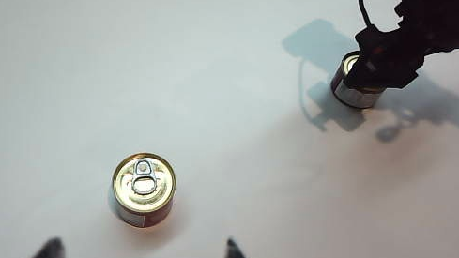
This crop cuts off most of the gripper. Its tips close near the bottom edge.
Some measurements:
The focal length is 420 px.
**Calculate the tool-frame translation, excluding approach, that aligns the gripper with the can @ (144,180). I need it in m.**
0.027 to the left, 0.166 down

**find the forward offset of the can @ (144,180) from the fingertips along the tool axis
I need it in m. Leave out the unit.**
0.212

